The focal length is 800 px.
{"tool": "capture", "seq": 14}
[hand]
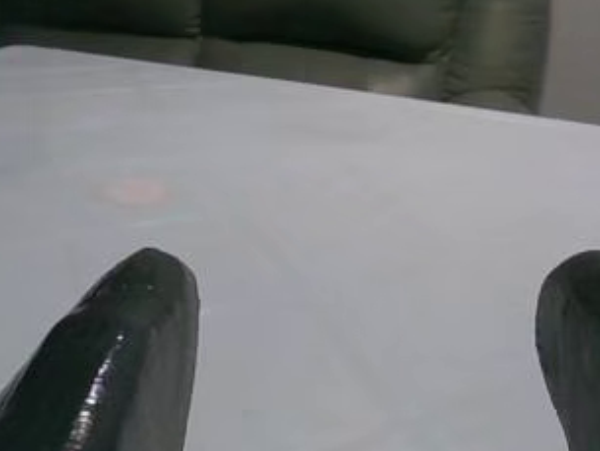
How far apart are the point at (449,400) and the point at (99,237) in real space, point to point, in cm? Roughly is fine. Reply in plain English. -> Just about 22 centimetres.
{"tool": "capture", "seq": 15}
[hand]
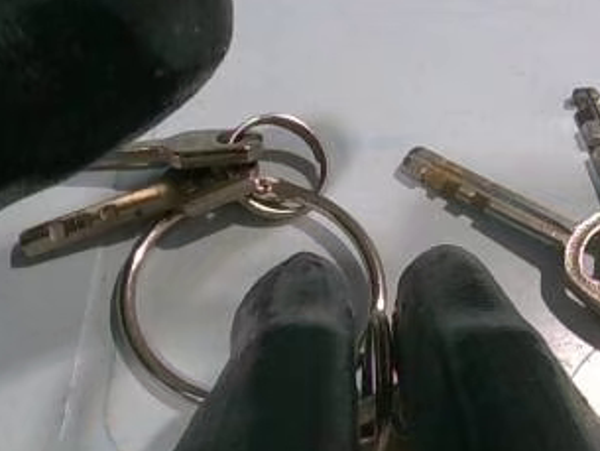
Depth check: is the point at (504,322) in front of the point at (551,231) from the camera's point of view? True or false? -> true
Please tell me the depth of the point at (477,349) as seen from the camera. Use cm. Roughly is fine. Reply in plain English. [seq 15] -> That's 7 centimetres.
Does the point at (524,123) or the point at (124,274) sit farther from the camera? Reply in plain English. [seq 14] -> It's the point at (524,123).
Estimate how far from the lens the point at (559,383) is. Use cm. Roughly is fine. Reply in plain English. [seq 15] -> The camera is 7 centimetres from the point at (559,383).
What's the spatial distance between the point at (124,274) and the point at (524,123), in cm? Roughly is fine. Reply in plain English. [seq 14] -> 77 centimetres or so.
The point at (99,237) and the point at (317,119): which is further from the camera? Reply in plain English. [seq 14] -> the point at (317,119)
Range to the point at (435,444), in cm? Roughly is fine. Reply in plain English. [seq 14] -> 28 centimetres or so.
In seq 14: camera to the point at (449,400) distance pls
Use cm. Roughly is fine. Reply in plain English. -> Its depth is about 31 centimetres.
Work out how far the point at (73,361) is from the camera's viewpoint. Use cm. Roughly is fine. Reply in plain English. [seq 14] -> 7 centimetres from the camera.
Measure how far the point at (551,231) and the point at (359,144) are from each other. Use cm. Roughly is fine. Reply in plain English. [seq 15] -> That's roughly 4 centimetres.
